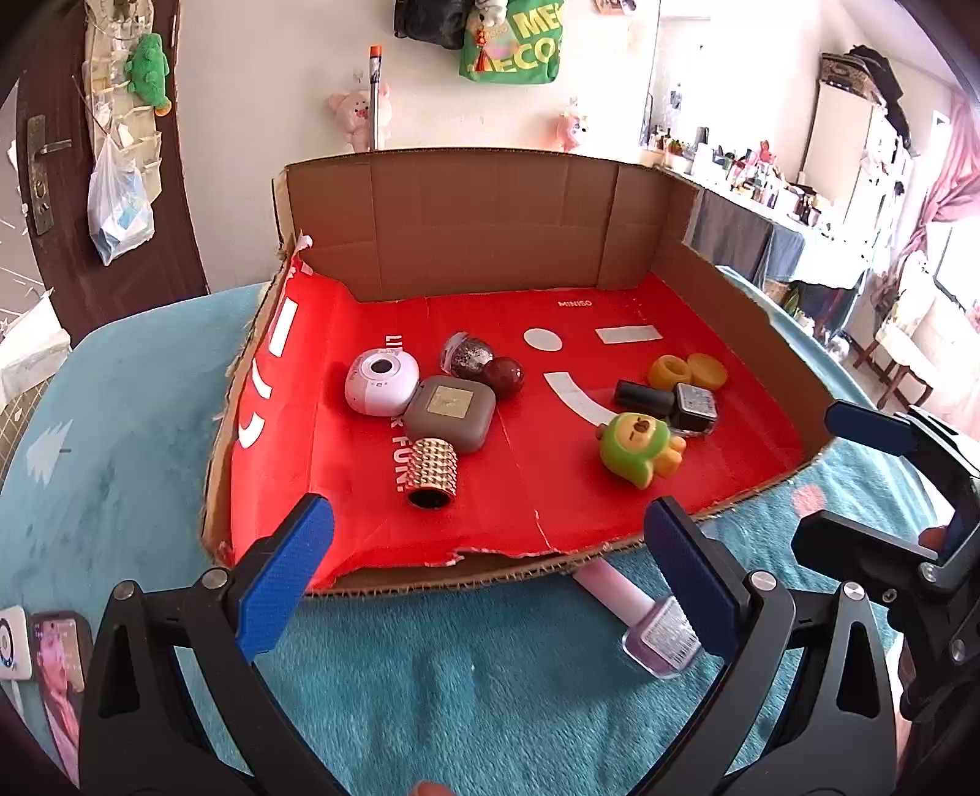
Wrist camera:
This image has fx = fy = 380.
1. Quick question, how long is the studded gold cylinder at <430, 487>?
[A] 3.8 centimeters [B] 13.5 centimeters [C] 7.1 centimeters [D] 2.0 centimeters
A
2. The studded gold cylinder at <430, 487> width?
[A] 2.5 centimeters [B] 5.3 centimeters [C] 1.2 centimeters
A
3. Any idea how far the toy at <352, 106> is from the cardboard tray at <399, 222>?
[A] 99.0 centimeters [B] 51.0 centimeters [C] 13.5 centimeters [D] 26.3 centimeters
A
